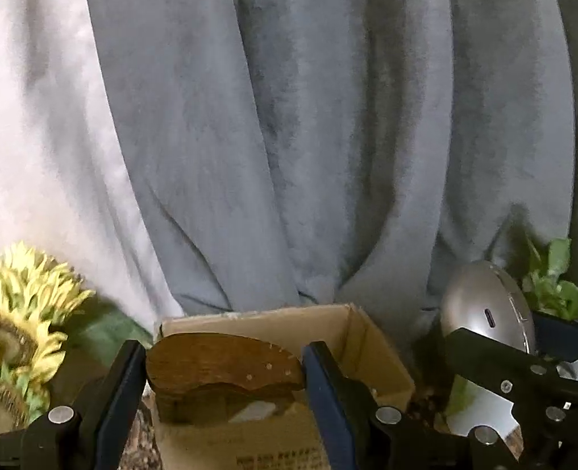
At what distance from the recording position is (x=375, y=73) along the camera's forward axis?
0.315 m

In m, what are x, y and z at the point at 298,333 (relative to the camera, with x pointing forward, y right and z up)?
(0.400, 0.013, -0.115)

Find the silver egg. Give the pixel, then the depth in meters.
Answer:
(483,309), 0.135 meters

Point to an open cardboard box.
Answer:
[285,448]

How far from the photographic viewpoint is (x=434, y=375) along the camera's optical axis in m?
0.470

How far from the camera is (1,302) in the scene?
0.194 m

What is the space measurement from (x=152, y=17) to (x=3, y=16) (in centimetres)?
13.9

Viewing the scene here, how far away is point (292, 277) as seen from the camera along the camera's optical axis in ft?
1.237

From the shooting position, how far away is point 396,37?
0.275 meters

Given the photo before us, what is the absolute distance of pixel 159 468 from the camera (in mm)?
313

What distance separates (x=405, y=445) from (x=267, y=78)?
0.288 m

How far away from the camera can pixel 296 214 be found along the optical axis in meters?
0.339

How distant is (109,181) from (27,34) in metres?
0.181

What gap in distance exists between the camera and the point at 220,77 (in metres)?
0.250

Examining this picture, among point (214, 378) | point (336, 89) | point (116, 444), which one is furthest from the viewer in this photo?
point (336, 89)

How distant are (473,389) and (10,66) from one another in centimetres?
54.2

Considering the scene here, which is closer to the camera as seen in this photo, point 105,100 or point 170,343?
point 170,343

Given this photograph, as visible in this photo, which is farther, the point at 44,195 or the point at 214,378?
the point at 44,195

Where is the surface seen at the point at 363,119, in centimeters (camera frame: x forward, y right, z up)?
(33.9, 7.9, 11.7)
